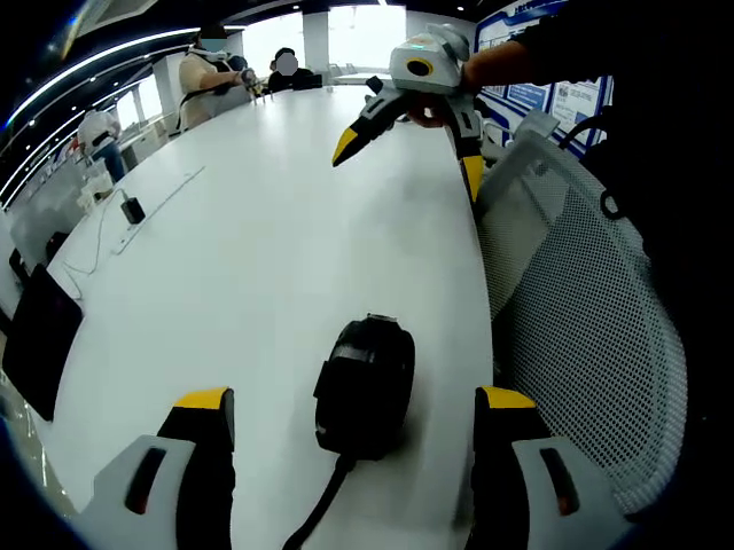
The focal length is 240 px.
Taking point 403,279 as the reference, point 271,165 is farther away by 18 cm.
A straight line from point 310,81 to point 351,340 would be 200 cm long.
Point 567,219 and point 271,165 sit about 51 cm from each other.
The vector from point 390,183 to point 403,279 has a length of 20 cm.
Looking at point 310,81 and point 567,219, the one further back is point 310,81.
